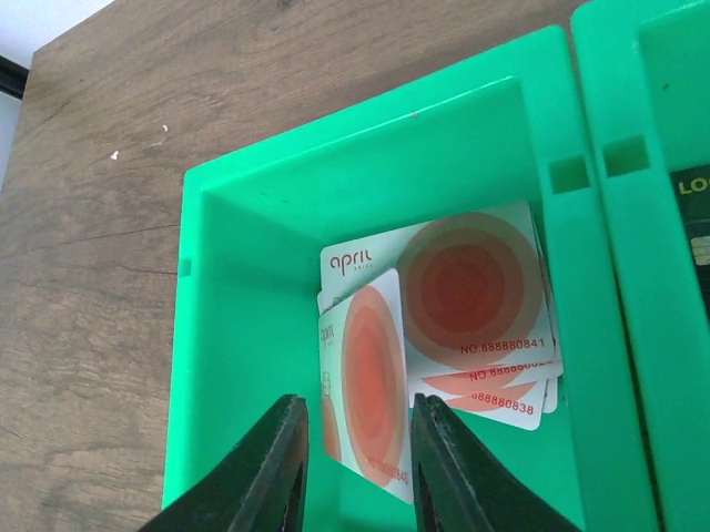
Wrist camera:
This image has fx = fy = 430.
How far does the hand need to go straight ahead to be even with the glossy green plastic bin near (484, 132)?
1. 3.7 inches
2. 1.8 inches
2. 1.8 inches
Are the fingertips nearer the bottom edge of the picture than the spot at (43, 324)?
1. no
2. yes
2. yes
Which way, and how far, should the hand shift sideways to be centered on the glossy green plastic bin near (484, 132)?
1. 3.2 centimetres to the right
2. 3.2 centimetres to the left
1. 3.2 centimetres to the right
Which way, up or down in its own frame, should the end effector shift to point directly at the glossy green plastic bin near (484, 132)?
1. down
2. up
2. up
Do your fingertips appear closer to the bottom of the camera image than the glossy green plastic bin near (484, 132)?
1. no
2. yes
2. yes
